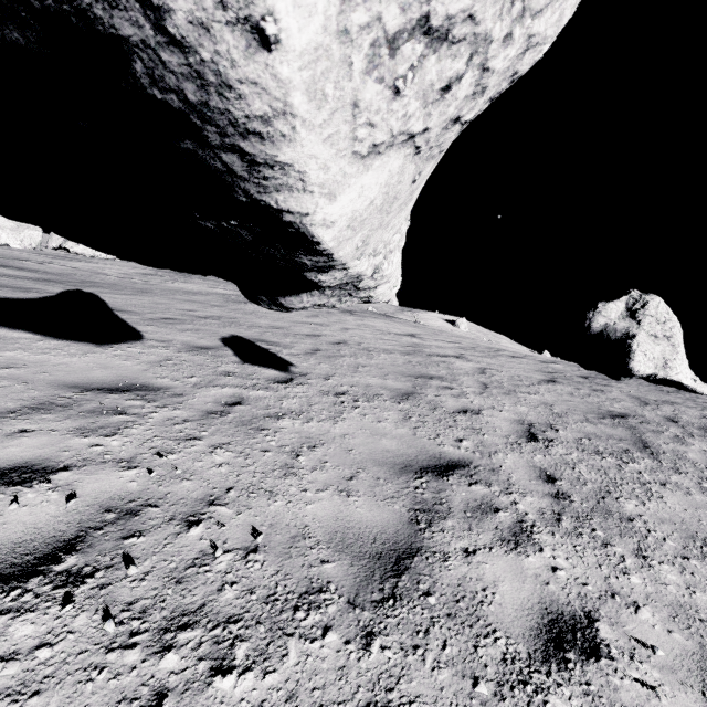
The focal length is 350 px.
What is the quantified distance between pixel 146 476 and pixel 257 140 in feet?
10.6

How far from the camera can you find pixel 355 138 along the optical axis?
636 millimetres

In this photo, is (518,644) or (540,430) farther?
(540,430)

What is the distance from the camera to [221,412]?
447 centimetres

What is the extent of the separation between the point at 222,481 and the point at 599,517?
3.79m

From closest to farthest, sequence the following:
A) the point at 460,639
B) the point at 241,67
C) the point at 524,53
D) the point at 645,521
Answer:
the point at 241,67
the point at 524,53
the point at 460,639
the point at 645,521

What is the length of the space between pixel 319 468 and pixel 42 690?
2.33 metres

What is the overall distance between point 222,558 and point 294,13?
2.73m

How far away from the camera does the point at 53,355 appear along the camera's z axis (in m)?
5.25

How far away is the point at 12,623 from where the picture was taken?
175 centimetres

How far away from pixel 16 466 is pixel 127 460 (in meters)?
0.76

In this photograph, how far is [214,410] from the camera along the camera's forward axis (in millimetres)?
4496

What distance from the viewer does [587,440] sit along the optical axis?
592 centimetres

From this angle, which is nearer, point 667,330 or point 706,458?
point 667,330

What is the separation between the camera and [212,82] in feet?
1.60

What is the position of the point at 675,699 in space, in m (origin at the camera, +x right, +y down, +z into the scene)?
(1.81, 1.94, 1.98)

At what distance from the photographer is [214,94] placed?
0.50m

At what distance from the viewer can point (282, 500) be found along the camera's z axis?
302 cm

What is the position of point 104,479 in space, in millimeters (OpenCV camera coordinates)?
(-2027, 1029, 2877)

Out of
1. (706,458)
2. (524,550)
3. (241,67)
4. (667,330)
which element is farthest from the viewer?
(706,458)

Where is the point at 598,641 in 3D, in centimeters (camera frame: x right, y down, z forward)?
(156, 183, 225)

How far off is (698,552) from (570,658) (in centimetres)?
239

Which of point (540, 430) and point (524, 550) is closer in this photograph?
point (524, 550)
